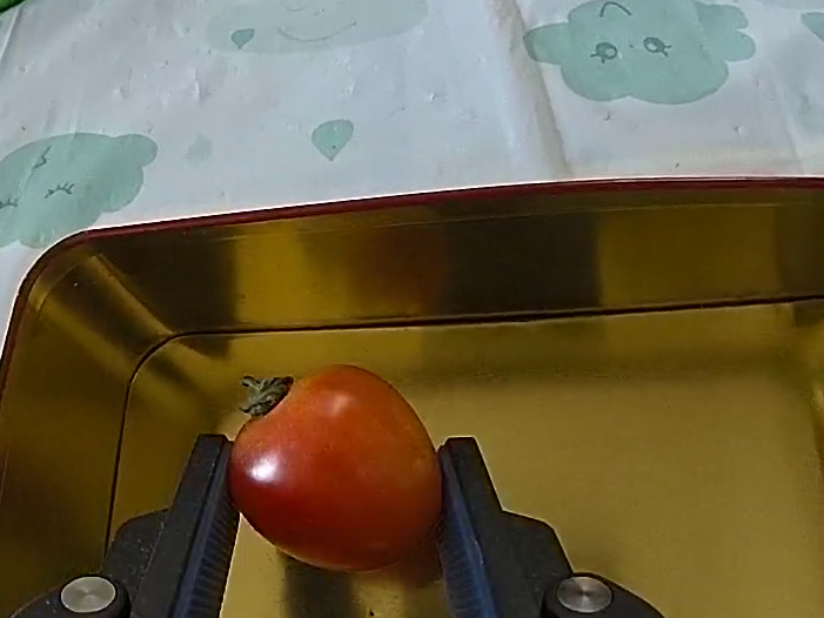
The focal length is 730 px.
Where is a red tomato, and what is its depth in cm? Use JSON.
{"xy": [332, 474], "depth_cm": 10.3}
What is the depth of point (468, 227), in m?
0.115
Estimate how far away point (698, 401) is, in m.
0.133
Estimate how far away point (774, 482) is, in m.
0.122
